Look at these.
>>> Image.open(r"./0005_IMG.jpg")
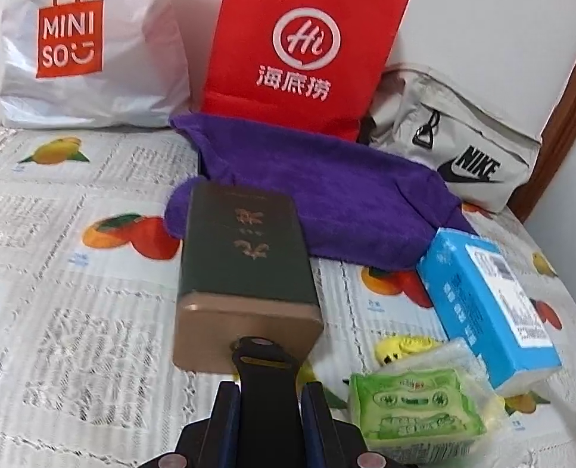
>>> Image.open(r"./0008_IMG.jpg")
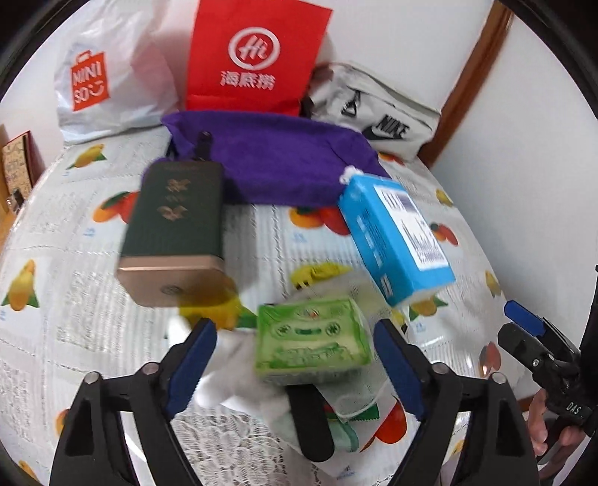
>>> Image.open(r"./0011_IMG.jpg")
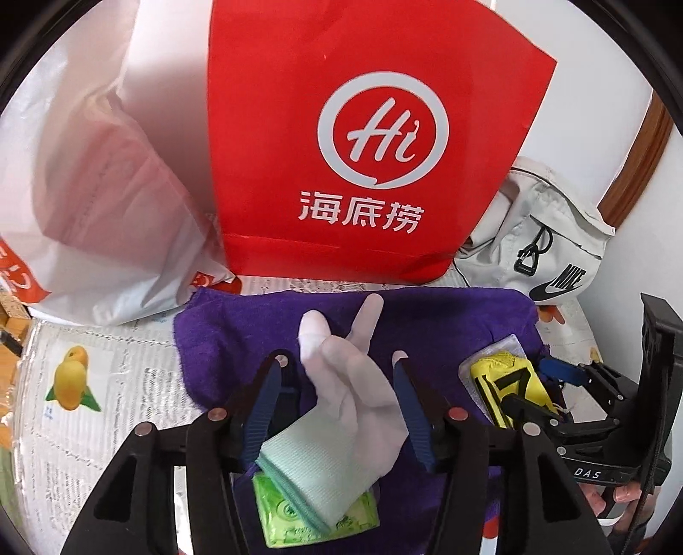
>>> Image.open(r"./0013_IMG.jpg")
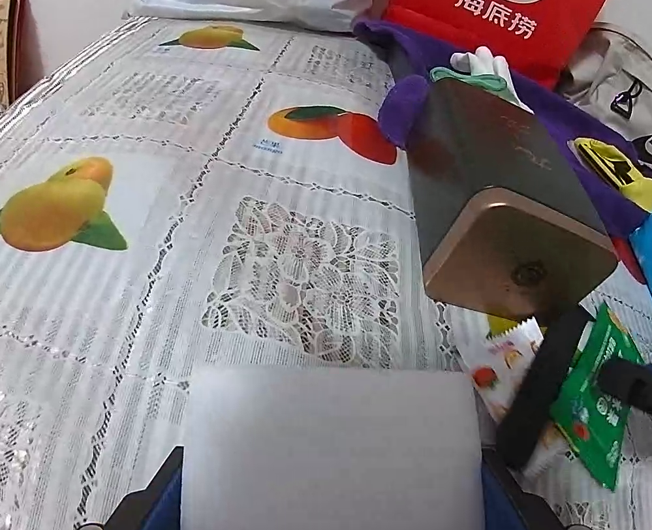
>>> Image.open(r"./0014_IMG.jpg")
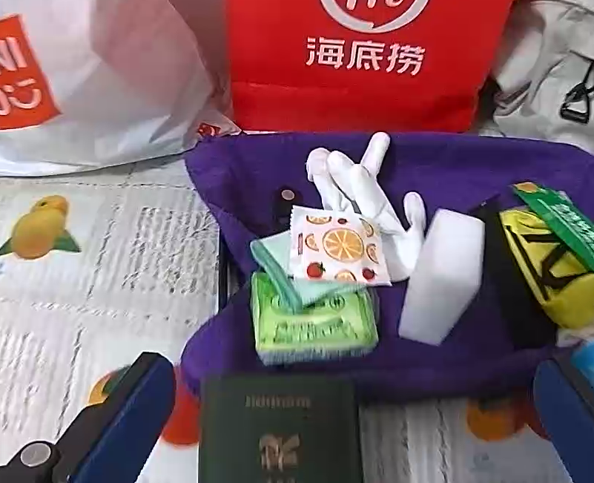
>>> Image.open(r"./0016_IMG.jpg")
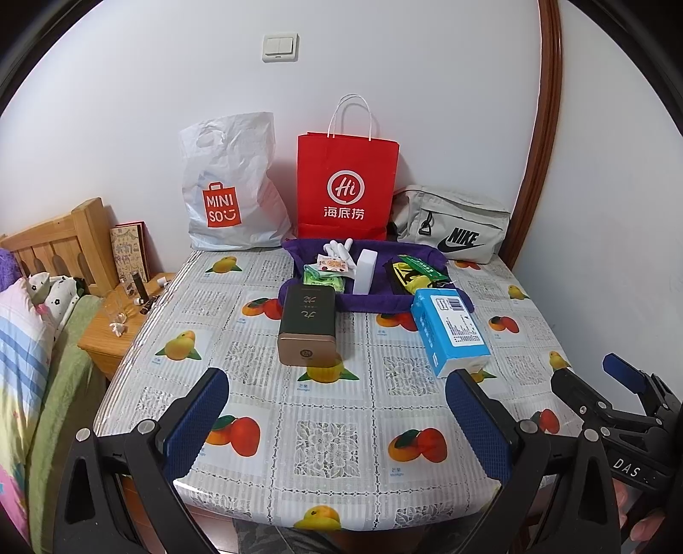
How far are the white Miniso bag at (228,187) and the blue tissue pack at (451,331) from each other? 0.498 metres
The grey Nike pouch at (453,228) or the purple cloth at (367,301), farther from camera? the grey Nike pouch
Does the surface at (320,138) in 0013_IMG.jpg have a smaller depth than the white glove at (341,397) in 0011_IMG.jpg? nope
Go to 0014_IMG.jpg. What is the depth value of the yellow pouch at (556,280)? 0.290 metres
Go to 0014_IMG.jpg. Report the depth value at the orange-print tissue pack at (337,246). 0.292 metres
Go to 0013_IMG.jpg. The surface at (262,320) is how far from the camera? 0.148 metres
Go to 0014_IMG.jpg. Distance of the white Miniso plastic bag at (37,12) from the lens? 0.228 metres
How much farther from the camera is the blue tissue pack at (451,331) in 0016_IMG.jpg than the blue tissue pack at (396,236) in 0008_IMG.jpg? 0.167 metres
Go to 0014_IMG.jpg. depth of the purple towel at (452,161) 0.385 metres
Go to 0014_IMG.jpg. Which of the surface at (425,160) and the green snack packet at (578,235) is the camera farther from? the surface at (425,160)
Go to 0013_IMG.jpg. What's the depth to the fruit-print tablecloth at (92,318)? 0.130 metres
